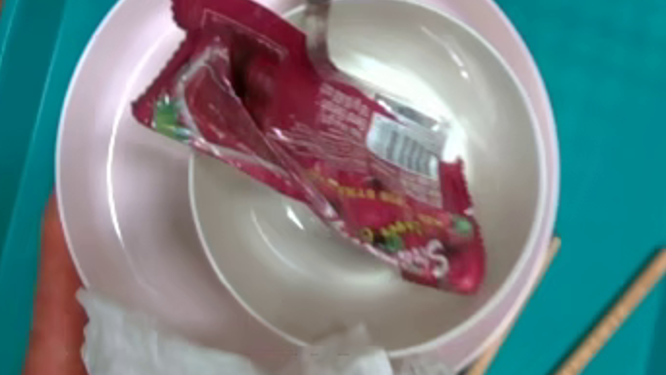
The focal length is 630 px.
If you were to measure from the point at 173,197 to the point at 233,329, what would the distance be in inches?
2.19

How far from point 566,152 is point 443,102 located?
0.07 m

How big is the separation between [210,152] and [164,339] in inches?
2.17

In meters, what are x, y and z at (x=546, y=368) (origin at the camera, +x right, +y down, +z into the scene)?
(0.093, 0.079, 0.267)

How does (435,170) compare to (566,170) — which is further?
(566,170)

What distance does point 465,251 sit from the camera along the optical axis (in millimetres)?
218

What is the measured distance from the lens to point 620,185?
27.3 cm

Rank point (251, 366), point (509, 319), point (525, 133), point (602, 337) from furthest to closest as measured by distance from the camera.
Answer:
point (602, 337)
point (509, 319)
point (525, 133)
point (251, 366)

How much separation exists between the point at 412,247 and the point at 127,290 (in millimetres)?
104

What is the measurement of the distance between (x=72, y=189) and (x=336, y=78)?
0.10m

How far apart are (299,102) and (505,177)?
0.08m

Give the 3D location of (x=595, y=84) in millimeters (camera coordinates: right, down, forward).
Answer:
(116, -45, 272)

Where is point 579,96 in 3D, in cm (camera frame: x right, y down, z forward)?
(10.8, -4.0, 27.1)

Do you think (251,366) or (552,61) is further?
(552,61)

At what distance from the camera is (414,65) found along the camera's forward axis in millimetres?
230

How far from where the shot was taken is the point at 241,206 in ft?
0.80

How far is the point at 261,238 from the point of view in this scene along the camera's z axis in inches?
9.73

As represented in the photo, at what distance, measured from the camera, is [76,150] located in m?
0.23

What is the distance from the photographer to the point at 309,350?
201mm

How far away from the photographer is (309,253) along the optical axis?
25.1 centimetres

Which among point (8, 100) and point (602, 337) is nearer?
point (8, 100)

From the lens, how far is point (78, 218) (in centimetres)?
22.4

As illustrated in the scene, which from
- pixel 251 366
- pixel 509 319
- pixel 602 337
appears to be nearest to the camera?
pixel 251 366
